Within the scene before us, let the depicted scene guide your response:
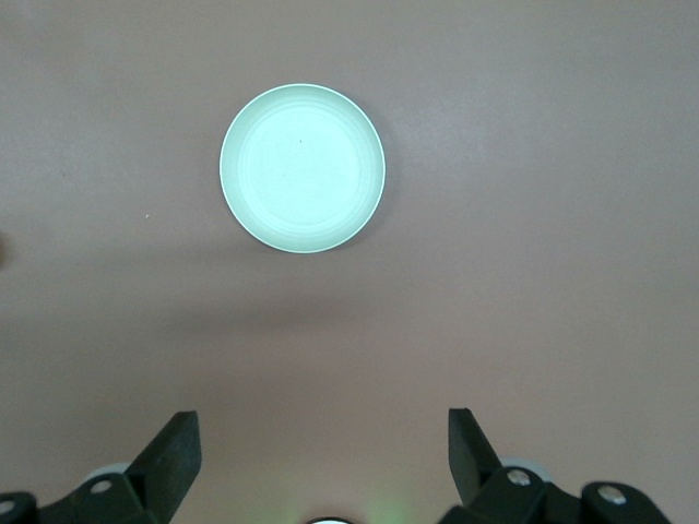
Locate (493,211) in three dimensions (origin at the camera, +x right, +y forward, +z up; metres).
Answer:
(0.199, 0.596, 0.074)

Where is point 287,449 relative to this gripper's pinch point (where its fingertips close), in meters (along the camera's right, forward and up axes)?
(-0.093, 0.517, -0.240)

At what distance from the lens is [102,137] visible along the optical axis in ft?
1.95

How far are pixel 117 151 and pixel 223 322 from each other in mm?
289

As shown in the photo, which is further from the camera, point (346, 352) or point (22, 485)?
point (22, 485)

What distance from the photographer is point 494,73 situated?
0.56 metres

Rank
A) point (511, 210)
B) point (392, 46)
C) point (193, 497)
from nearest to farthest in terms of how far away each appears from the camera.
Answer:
point (392, 46), point (511, 210), point (193, 497)

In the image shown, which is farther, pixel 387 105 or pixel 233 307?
pixel 233 307

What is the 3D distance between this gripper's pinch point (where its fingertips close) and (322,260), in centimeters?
46.0

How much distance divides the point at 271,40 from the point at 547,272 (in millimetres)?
502

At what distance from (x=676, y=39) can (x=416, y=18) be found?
1.107 feet

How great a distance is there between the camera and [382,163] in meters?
0.57

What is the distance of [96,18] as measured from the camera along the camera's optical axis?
1.849ft

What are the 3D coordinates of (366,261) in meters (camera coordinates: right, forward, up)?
(0.021, 0.617, 0.003)

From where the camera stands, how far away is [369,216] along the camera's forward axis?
57.8 centimetres

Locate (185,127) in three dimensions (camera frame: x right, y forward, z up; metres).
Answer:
(-0.233, 0.587, 0.191)

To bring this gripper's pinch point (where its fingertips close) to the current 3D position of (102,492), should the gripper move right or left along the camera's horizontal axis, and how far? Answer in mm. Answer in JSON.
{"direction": "left", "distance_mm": 49}

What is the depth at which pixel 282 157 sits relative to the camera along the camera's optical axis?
23.13 inches

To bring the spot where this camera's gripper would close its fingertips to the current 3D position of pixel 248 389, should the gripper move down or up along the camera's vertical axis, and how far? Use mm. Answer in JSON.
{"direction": "down", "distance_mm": 137}

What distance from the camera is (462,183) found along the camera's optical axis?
1.936 ft

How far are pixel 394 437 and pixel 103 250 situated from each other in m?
0.53

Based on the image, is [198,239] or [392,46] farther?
[198,239]

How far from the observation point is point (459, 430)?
133 millimetres

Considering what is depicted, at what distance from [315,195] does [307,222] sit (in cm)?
3.9

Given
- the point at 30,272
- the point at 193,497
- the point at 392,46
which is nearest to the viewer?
the point at 392,46

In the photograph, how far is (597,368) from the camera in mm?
636

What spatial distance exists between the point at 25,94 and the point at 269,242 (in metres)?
0.40
